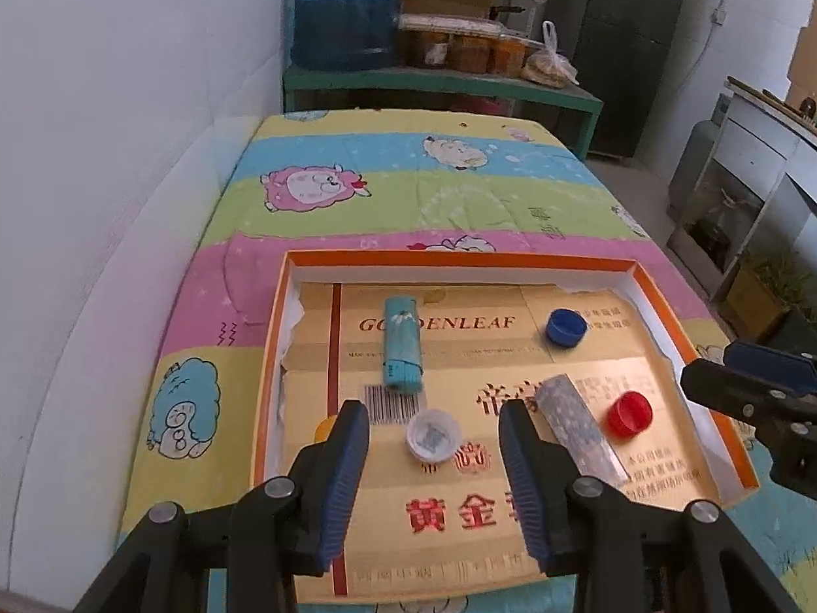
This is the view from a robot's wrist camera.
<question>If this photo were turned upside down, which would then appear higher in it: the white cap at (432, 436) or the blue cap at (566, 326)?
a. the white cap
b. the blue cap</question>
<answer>a</answer>
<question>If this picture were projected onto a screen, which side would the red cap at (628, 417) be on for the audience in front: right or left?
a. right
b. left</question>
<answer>a</answer>
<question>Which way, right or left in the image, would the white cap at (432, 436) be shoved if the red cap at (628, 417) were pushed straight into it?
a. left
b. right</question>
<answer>a</answer>
